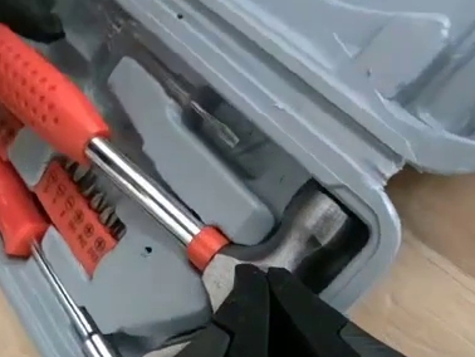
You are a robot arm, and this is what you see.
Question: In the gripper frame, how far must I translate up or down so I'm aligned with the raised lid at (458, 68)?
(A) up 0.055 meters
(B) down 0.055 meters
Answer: A

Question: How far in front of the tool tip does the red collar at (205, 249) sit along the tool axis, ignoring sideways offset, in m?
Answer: 0.006 meters

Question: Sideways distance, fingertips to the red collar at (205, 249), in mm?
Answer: Left 18 millimeters

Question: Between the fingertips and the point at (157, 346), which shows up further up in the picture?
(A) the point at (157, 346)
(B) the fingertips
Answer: B

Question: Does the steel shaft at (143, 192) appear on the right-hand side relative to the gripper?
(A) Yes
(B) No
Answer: B

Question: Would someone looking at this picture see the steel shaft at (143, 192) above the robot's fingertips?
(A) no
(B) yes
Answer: B

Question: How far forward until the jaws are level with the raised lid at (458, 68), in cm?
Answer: 0.8 centimeters

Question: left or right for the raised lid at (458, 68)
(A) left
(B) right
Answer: B

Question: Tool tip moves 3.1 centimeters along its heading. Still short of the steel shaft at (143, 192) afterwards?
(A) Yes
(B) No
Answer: B

